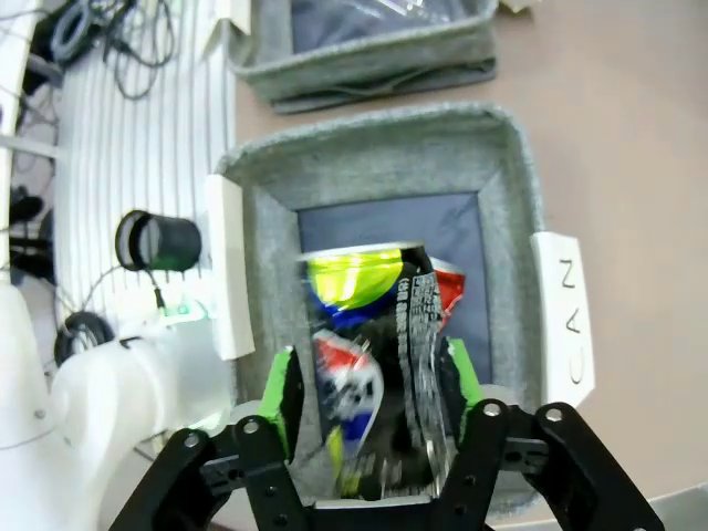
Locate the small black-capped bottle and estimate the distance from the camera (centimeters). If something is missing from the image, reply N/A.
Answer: N/A
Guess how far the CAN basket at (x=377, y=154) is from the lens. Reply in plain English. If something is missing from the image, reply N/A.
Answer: The depth is 31.6 cm.
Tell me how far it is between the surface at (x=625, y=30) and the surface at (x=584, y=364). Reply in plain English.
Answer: They're about 34.7 cm apart.
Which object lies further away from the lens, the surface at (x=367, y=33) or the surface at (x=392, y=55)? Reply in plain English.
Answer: The surface at (x=367, y=33), it's more distant.
